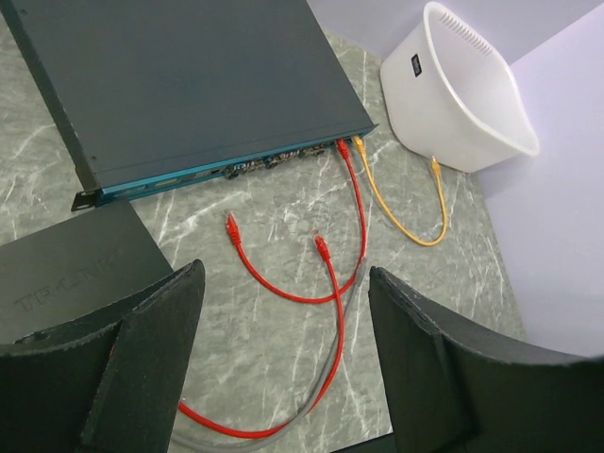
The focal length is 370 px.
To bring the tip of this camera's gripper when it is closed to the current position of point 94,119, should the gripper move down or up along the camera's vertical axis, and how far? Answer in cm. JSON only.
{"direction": "up", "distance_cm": 12.1}

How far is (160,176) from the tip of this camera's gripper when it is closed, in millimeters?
261

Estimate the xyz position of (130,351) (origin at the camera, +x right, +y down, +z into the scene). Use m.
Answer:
(-0.041, 0.029, 0.088)

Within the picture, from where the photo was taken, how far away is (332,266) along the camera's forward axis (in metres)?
0.52

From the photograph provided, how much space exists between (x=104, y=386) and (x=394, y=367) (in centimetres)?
7.7

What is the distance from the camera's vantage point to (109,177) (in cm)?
33.4

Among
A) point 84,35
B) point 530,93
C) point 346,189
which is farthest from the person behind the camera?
point 530,93

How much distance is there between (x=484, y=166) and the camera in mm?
811

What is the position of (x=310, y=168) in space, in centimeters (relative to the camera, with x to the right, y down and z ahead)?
(1.5, -9.1, 55.8)

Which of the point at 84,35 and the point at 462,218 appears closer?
the point at 84,35

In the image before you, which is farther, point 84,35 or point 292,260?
point 292,260

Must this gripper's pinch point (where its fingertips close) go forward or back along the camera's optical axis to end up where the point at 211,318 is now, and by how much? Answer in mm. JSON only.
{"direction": "forward", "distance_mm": 240}

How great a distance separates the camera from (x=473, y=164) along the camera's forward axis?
31.51 inches

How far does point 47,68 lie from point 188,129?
0.13 m

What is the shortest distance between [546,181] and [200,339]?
0.80 meters

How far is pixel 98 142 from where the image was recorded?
1.111ft

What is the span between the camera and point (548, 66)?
819mm

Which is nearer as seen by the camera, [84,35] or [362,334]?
[84,35]

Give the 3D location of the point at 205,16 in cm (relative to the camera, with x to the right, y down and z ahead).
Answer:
(-12.4, -27.5, 47.4)

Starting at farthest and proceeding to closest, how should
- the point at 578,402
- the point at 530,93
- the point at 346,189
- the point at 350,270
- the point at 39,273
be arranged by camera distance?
the point at 530,93
the point at 346,189
the point at 350,270
the point at 39,273
the point at 578,402

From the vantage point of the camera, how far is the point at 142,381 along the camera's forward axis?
0.308ft

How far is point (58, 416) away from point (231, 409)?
1.117 ft

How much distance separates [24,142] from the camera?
0.34 m

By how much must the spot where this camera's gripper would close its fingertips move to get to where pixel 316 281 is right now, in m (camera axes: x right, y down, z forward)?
(0.027, 0.052, 0.339)

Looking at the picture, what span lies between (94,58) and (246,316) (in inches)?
12.12

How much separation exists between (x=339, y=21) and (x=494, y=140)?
14.67 inches

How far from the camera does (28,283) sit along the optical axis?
0.29 m
